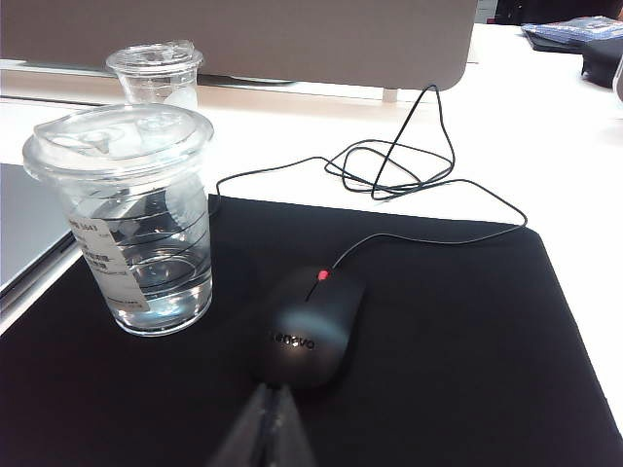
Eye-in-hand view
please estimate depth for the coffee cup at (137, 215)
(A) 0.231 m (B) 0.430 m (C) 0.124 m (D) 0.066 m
(A)

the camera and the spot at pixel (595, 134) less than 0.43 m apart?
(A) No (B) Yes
(A)

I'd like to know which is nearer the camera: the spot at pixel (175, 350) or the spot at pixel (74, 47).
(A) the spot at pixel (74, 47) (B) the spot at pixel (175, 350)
(B)

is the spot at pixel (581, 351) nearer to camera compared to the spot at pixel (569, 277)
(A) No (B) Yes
(B)

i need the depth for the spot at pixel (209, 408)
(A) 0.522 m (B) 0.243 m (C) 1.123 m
(B)

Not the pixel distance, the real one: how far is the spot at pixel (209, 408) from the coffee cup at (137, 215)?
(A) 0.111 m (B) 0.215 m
(A)

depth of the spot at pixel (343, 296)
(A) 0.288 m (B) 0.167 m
(A)

